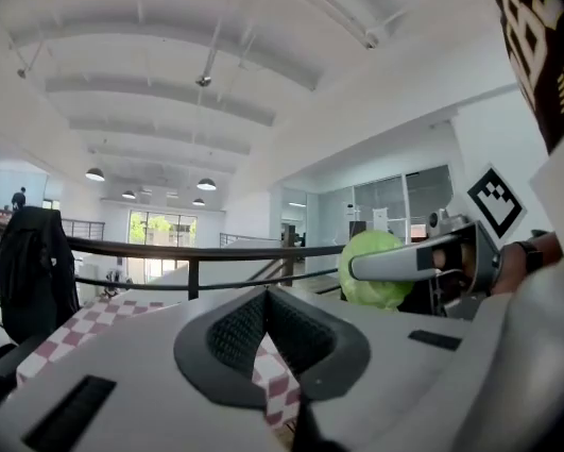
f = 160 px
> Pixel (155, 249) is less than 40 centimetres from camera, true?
No.
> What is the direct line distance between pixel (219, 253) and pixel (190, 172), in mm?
About 5826 millimetres.
